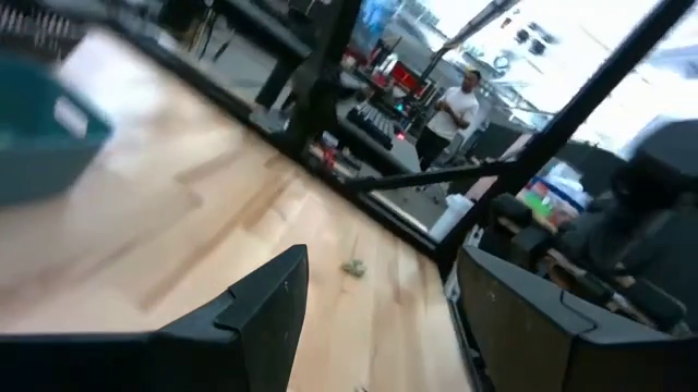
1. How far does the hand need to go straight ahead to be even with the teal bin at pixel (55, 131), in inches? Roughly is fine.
roughly 7 inches
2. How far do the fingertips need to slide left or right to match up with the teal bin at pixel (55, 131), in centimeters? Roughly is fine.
left by 24 centimeters
